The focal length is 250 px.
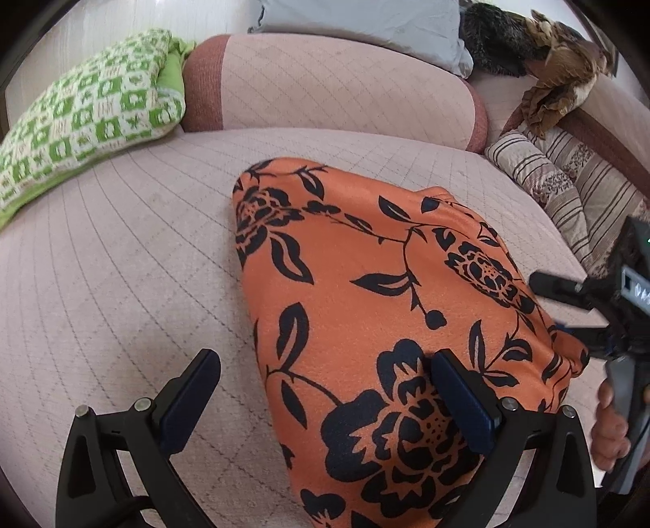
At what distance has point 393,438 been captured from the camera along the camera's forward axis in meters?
0.075

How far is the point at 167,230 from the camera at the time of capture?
0.198m

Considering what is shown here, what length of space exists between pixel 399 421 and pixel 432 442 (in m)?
0.018

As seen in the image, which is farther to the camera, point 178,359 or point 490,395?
point 178,359

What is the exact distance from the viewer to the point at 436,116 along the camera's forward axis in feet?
1.498

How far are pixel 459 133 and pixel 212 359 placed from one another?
69.6cm

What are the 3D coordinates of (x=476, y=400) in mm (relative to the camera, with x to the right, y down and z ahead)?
(52, 41, 66)

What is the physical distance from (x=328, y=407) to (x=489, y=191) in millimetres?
464

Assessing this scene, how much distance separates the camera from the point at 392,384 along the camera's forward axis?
8.9cm

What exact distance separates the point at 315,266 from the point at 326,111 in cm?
44.5

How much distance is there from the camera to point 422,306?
112mm

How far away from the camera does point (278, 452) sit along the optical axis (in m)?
0.114

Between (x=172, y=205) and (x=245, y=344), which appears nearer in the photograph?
(x=245, y=344)

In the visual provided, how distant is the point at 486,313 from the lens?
0.114m

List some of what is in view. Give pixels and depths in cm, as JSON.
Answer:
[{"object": "sofa", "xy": [122, 264], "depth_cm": 16.6}, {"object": "orange floral cloth", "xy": [390, 308], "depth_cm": 10.8}]

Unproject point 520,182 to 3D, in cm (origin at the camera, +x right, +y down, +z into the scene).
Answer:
(48.2, -23.9, 43.5)

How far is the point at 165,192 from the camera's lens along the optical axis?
23.3 centimetres

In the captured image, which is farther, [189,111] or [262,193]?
[189,111]
